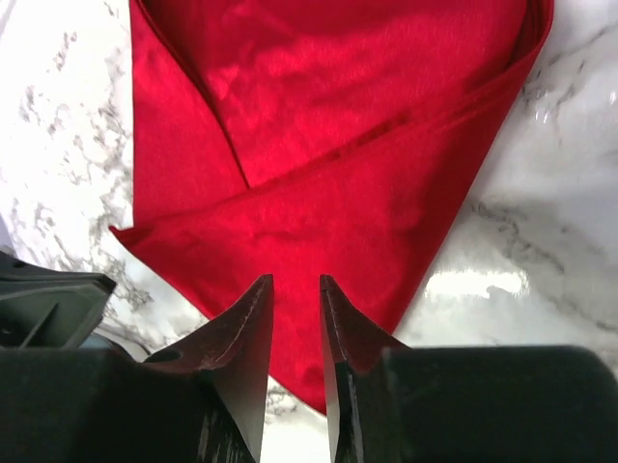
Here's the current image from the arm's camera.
What's the camera depth reading for the surface at (101, 43), in cm?
30.4cm
What's the depth to the surface at (514, 187), in cm?
14.4cm
Compare the surface at (528, 293) with the surface at (293, 292): which one is closer to the camera?
The surface at (528, 293)
Along the viewing direction, how far away is the surface at (18, 322), in cm?
24.5cm
